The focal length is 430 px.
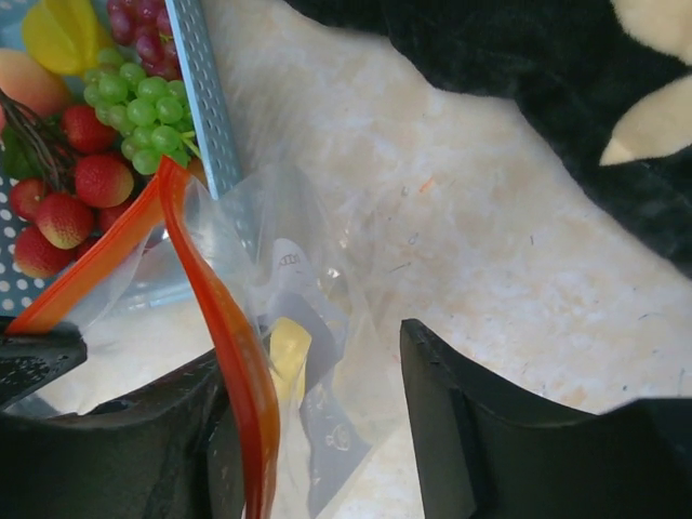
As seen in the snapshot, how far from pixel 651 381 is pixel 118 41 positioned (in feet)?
1.620

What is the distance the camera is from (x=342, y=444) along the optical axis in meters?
0.346

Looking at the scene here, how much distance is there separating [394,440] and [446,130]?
253 mm

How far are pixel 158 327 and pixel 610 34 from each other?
0.377 m

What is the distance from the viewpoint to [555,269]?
32.5cm

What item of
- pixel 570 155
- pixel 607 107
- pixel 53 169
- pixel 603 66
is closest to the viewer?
pixel 603 66

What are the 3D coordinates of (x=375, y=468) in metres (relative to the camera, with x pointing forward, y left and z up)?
(0.347, -0.025, -0.169)

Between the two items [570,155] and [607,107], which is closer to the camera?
[607,107]

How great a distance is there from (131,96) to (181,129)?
4.6 cm

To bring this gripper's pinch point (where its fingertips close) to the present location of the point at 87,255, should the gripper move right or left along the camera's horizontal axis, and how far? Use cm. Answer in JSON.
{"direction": "left", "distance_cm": 8.4}

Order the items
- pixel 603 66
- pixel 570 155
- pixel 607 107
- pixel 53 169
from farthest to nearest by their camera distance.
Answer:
pixel 53 169
pixel 570 155
pixel 607 107
pixel 603 66

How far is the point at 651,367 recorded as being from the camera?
1.040 ft

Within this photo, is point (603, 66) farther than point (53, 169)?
No

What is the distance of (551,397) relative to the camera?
0.327 m

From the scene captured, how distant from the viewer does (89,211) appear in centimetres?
31.5

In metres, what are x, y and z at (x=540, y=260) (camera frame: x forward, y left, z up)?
(0.326, -0.150, 0.002)

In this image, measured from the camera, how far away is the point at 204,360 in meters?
0.104

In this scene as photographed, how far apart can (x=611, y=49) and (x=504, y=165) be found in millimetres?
123

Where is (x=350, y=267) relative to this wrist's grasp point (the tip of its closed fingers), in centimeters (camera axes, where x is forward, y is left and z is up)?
(19.7, -0.8, 1.6)

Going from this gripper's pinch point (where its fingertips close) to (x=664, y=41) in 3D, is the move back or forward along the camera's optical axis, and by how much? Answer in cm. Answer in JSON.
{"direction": "forward", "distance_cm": 4.4}

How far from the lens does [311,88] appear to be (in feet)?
1.141

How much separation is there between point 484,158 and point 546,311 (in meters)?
0.128

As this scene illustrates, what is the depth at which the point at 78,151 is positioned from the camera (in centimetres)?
32.1

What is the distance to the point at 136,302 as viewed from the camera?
281 millimetres

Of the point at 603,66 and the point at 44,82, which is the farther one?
the point at 44,82

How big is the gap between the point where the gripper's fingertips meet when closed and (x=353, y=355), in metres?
0.204

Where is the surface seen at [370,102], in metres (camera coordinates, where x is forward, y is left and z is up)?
(0.341, -0.020, 0.130)
